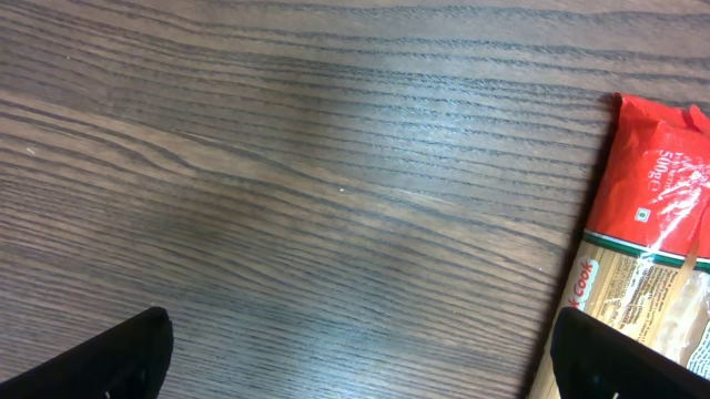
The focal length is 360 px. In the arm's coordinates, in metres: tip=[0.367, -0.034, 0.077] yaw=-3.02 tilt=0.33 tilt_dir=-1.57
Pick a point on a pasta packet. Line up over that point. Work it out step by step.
Pasta packet: at (639, 275)
Where the gripper would land: (348, 248)
Gap right in the picture ≈ 0.133 m
Gap up in the picture ≈ -0.008 m
Picture right, in the arm's axes = (cos(yaw), sin(yaw)) = (cos(-3.02), sin(-3.02)) = (-0.993, -0.121)
Picture up, in the arm's axes = (-sin(yaw), cos(yaw)) = (0.121, -0.993)
Move = gap right · picture right + gap up · picture up = 0.133 · (-0.993, -0.121) + (-0.008) · (0.121, -0.993) = (-0.133, -0.008) m
Target = tip + move = (0.367, -0.034) + (-0.133, -0.008) = (0.234, -0.042) m
Distance to move = √((-0.133)² + (-0.008)²) = 0.133 m
Lined up before the move (within 0.02 m)? 0.133 ≥ 0.02, so no
